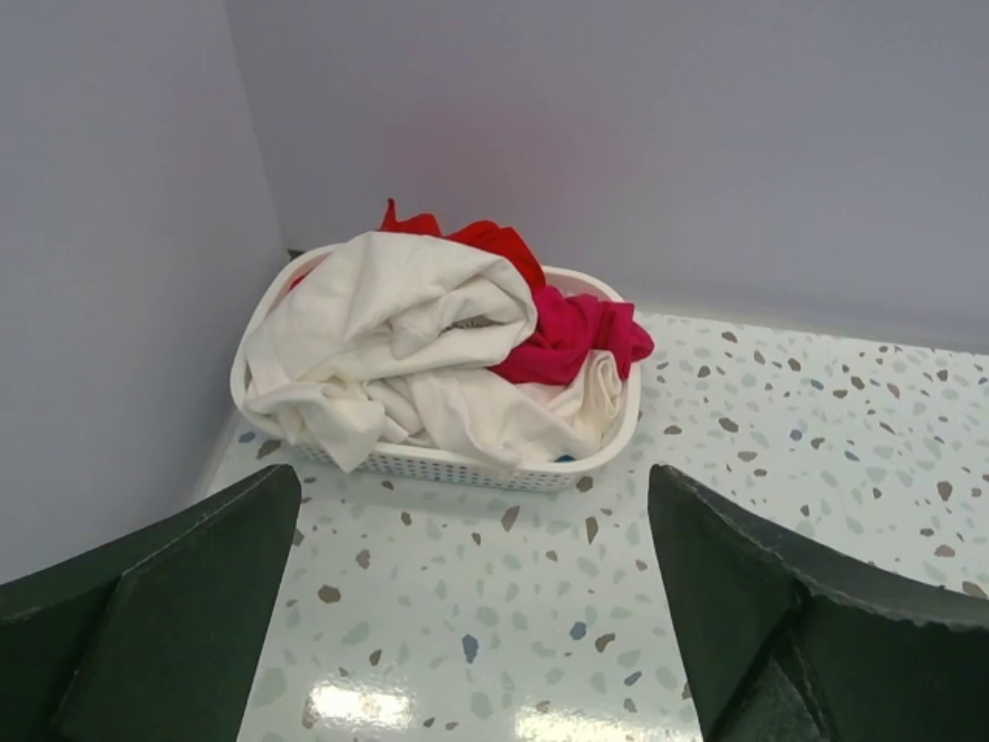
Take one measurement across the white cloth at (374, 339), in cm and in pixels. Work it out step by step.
Physical size ≈ 20.7 cm
Edge pixels: (282, 431), (469, 247)
Size in pixels = √((469 - 282)² + (431 - 247)²) = 262 px
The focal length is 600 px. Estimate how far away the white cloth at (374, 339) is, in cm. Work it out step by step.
Depth = focal length · physical size / size in pixels = 600 · 20.7 / 262 = 47.4 cm
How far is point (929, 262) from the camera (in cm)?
65.6
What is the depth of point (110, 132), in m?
0.418
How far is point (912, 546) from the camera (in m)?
0.555
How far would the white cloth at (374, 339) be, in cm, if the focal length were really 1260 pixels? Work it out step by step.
Depth = focal length · physical size / size in pixels = 1260 · 20.7 / 262 = 99.5 cm
